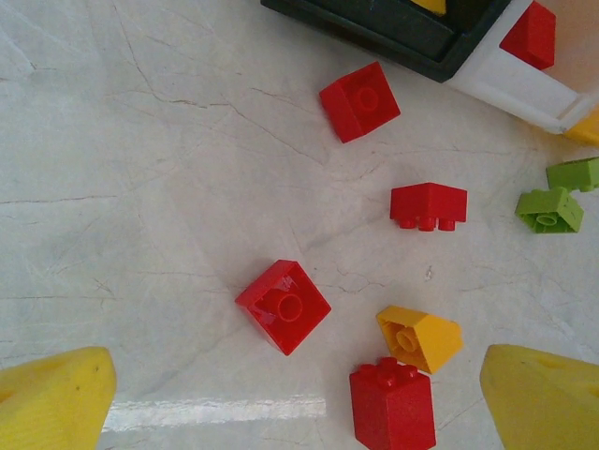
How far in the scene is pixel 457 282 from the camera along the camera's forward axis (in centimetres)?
25.5

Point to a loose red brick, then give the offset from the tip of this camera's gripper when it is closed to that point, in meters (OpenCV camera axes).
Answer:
[283, 306], offset (-0.006, 0.003, 0.082)

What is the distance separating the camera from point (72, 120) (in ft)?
0.504

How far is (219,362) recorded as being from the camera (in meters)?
0.178

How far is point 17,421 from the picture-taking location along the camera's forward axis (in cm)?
6.2

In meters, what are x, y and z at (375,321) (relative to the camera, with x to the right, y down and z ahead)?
(0.049, 0.057, 0.222)

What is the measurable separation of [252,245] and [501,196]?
20.5 centimetres

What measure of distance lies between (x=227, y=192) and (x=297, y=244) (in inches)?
1.83

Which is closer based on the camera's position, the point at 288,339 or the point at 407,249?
the point at 288,339

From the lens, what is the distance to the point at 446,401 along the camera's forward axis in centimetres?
24.7

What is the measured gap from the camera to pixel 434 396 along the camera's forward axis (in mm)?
242

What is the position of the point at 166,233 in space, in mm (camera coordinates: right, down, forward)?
(-59, 4, 169)

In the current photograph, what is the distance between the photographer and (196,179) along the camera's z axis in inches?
6.94

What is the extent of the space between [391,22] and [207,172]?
0.394ft

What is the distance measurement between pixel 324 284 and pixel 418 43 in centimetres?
14.0

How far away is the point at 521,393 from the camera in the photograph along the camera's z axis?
0.256 ft

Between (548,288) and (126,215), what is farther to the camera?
(548,288)

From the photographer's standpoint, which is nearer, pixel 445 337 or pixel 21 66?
pixel 21 66
